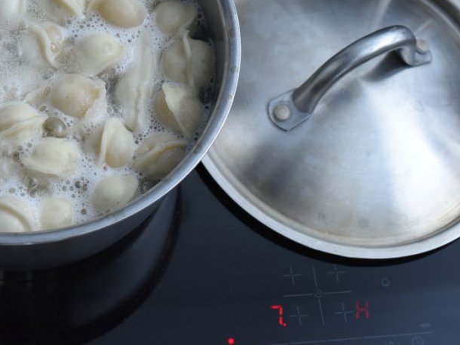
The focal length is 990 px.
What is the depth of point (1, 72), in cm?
50.7
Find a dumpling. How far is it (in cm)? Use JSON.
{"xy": [137, 86], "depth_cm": 50.3}
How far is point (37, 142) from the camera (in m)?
0.485
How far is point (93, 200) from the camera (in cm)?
47.7
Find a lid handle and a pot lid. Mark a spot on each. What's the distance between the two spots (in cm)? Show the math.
Lid handle: at (342, 65), depth ≈ 50.5 cm
Pot lid: at (362, 107), depth ≈ 54.5 cm
Difference across the image ≈ 3.0 cm
Depth difference = 54.5 − 50.5 = 4.0 cm
Straight-line distance = √(difference across the image² + depth difference²) = √(3.0² + 4.0²) = 5.0 cm
